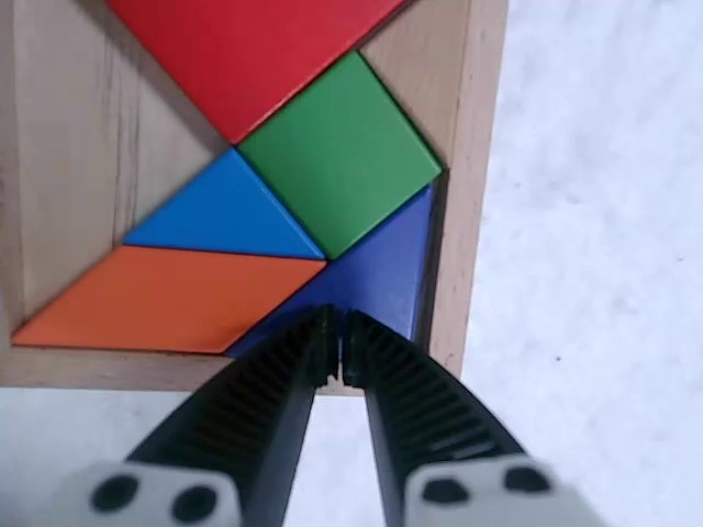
For the spot at (341,172) and the spot at (625,260), whose distance to the camera is larger?
A. the spot at (341,172)
B. the spot at (625,260)
B. the spot at (625,260)
For this image, determine the depth of the spot at (385,75).
A. 17 cm
B. 12 cm
C. 8 cm
B. 12 cm
closest to cam between the spot at (175,334) and the spot at (621,425)?
A. the spot at (621,425)
B. the spot at (175,334)
B. the spot at (175,334)
how far between the spot at (385,75) and the spot at (56,230)
A. 4 cm
B. 9 cm
C. 6 cm
B. 9 cm
